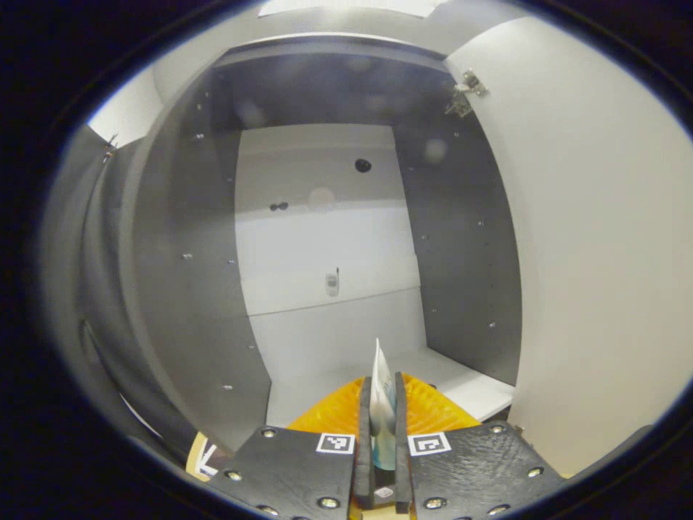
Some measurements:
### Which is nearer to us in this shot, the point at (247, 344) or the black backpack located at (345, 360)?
Not in the image

### What is the Euclidean distance between the cabinet located at (326, 237) and the point at (341, 138)?
29 cm

